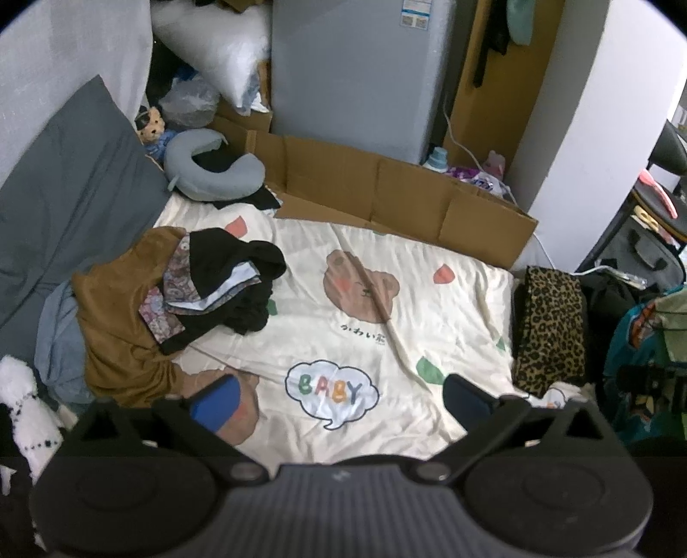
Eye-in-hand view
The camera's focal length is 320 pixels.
From where the picture was taken, the spot at pixel (104, 416) is about 7 centimetres away.
The spot at pixel (534, 247) has a depth from the camera of 78 centimetres.
When the spot at pixel (301, 56) and the spot at pixel (238, 199) are compared by camera distance, the farther is the spot at pixel (238, 199).
The distance between the lens and the spot at pixel (172, 211) is 78 centimetres.
The photo places the spot at pixel (241, 195) at a depth of 84 centimetres.
In this image, the depth of the spot at pixel (319, 440) is roughly 57 centimetres.
